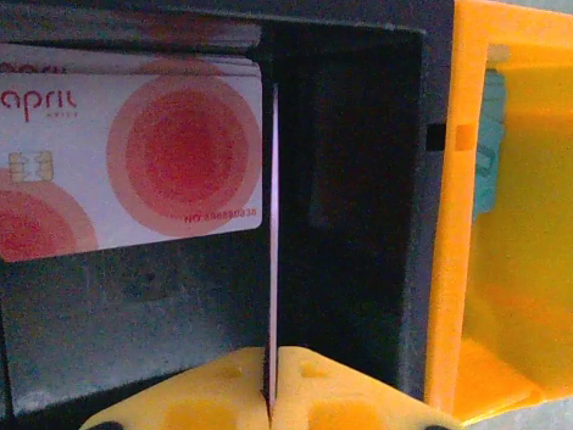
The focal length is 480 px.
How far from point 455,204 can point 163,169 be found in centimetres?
8.8

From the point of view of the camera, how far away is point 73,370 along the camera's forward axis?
163 mm

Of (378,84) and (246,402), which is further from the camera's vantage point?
(378,84)

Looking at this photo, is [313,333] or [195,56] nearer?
[195,56]

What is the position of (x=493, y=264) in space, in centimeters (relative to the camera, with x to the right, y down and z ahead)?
(10.5, 2.5, 24.8)

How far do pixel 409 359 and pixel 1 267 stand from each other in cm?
12.4

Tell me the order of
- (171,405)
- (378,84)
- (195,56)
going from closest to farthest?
(171,405) < (378,84) < (195,56)

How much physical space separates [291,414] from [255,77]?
0.396 ft

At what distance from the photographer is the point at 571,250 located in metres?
0.215

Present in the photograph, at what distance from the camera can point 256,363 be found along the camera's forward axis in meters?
0.084

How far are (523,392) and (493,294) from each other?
4.7 cm

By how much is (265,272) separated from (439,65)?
10.4 centimetres

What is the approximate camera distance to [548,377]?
0.758 feet

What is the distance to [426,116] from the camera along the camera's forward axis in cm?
11.9

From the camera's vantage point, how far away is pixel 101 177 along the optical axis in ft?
0.471

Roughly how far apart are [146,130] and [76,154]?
0.87 inches

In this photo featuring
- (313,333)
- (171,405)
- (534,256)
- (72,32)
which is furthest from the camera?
(534,256)

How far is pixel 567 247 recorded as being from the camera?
0.711 feet

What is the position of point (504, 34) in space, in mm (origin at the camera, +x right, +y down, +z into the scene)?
(57, -48, 126)

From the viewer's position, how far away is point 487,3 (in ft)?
0.397

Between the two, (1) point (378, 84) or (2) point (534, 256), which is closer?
(1) point (378, 84)

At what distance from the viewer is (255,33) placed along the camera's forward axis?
11.2 centimetres

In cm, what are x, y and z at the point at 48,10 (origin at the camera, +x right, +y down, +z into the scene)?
(-4.0, -3.5, 7.7)
